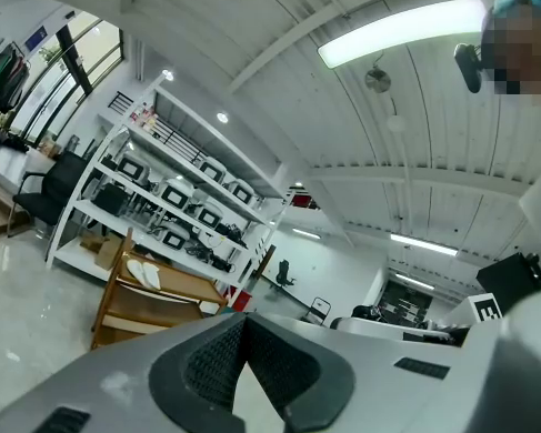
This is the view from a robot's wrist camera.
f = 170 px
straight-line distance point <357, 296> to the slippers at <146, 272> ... 16.5 feet
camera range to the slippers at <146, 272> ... 2.1 feet
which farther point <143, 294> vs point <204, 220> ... Point <204, 220>
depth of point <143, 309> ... 2.2 feet
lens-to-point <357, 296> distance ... 13.7 feet
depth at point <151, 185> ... 4.8 feet
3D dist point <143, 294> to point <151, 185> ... 3.8 feet
